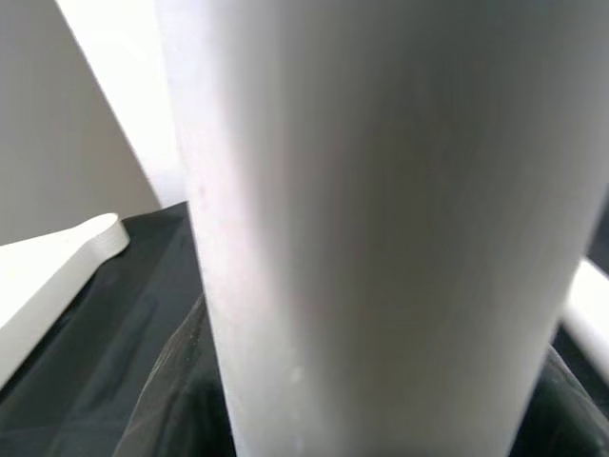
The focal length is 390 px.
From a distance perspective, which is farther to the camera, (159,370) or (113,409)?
(113,409)

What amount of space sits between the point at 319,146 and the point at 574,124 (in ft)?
0.106

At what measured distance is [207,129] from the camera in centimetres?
5.1

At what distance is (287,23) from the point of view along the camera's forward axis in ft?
0.137

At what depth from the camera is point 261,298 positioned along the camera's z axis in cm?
5.5

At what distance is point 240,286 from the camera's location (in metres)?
0.056

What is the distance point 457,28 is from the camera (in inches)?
1.59

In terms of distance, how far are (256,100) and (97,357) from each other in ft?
1.116

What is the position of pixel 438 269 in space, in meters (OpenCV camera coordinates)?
(0.017, 0.006, 0.050)

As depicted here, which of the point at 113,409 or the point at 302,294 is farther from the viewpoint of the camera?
the point at 113,409

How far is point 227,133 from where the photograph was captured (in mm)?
50

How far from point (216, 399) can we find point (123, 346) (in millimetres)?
298

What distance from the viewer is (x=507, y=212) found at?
50mm

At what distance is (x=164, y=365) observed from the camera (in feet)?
0.214

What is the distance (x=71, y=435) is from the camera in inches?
9.88

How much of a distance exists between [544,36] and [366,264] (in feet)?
0.106

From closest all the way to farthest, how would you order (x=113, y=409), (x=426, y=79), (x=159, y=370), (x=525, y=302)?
(x=426, y=79) → (x=159, y=370) → (x=525, y=302) → (x=113, y=409)

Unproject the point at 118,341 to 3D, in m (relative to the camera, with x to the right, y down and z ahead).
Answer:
(-0.157, 0.101, 0.328)

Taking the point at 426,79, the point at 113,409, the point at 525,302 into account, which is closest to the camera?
the point at 426,79

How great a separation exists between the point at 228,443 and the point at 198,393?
0.041ft

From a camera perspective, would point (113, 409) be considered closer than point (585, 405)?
No

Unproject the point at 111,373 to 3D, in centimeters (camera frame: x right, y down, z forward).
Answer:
(-14.6, 11.5, 29.3)
